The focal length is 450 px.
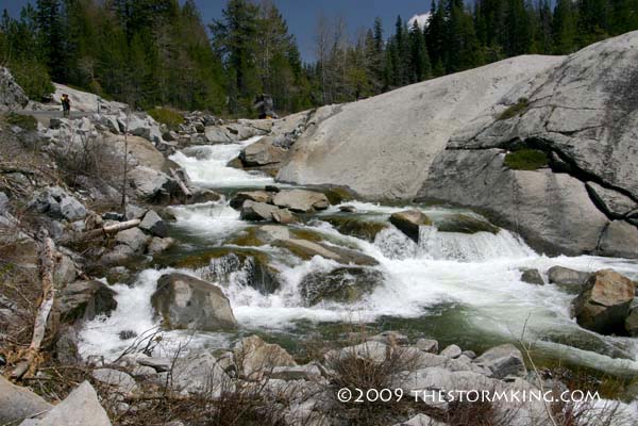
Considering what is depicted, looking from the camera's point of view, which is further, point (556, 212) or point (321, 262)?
point (556, 212)

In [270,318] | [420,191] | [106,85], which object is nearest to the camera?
[270,318]

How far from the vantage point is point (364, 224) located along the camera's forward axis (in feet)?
41.3

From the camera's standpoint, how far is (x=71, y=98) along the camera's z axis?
40.4 m

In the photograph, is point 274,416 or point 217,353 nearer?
point 274,416

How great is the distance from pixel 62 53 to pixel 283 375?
5938cm

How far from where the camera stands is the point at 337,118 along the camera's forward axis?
2311 cm

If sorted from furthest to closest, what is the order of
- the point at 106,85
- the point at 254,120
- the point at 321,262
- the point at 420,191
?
the point at 106,85
the point at 254,120
the point at 420,191
the point at 321,262

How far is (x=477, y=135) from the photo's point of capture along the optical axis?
16.6m

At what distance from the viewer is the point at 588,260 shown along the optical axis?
11453 millimetres

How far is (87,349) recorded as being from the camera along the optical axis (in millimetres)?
6598

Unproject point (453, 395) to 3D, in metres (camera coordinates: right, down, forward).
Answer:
(1.01, 1.36, 3.36)

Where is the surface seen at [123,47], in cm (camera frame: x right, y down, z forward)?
(-2046, -1734, 4712)

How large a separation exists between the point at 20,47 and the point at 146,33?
14587mm

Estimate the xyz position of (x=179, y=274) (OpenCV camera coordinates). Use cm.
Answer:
(-271, 118, 870)

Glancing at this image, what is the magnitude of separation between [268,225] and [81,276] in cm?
481

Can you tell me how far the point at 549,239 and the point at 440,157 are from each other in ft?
19.2

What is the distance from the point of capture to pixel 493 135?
626 inches

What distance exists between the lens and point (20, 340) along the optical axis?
3.96 m

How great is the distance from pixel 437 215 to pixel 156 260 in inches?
326

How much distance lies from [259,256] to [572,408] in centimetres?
743

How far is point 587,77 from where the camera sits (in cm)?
1462

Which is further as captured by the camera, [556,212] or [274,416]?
[556,212]
